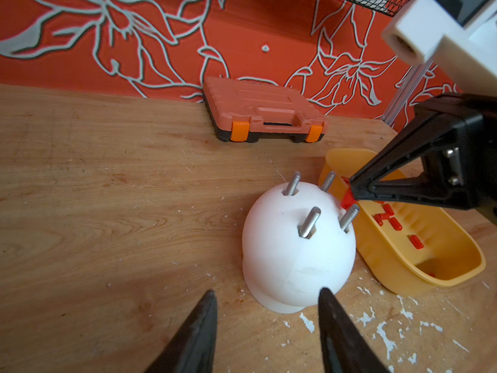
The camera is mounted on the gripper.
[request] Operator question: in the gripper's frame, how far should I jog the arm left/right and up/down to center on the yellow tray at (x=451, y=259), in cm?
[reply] right by 28.2 / down by 15.5
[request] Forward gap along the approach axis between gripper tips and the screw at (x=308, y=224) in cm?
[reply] 7.1
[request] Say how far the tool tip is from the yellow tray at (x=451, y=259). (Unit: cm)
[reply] 36.3
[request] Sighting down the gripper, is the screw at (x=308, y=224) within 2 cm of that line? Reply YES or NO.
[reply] NO
